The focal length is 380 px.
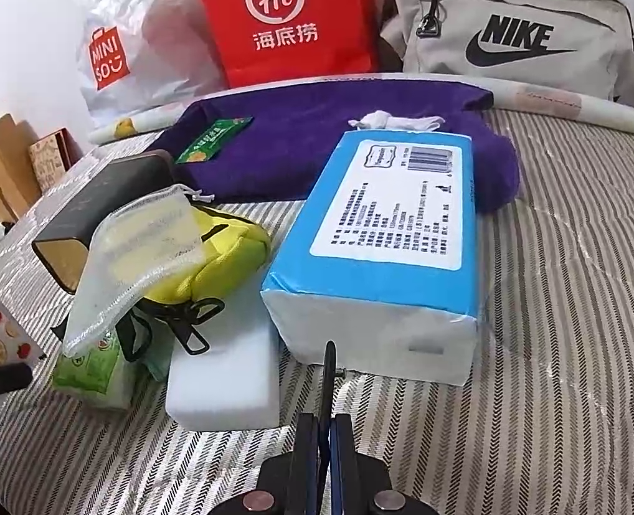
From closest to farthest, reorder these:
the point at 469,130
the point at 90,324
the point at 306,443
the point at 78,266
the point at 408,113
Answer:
the point at 306,443, the point at 90,324, the point at 78,266, the point at 469,130, the point at 408,113

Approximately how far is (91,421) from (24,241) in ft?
1.202

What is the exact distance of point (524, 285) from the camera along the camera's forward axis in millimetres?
209

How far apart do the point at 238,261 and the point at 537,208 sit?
0.753ft

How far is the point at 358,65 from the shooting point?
1.634 ft

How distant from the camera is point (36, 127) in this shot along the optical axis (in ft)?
2.664

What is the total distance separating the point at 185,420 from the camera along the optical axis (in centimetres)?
16.1

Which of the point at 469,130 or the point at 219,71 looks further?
the point at 219,71

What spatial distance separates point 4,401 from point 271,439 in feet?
0.763

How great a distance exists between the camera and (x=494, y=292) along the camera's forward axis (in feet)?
0.686

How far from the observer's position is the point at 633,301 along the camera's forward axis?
185mm

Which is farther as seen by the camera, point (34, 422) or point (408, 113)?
point (408, 113)

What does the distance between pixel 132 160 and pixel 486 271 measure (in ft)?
0.968

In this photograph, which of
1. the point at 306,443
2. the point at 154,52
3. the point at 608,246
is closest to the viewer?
the point at 306,443

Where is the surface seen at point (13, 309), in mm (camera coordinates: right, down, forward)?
(-311, 36, 300)

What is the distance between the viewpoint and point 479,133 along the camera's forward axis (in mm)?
282

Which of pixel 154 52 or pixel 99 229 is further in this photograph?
pixel 154 52

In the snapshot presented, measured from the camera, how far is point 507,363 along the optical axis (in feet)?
0.568

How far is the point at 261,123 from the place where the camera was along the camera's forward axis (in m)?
0.449

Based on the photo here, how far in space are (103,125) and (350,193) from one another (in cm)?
59.2

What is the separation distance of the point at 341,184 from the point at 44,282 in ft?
1.016

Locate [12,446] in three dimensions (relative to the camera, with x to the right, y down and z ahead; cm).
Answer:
(-21.8, 11.9, 18.1)

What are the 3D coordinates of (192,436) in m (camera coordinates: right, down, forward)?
(-0.065, 0.089, 0.173)
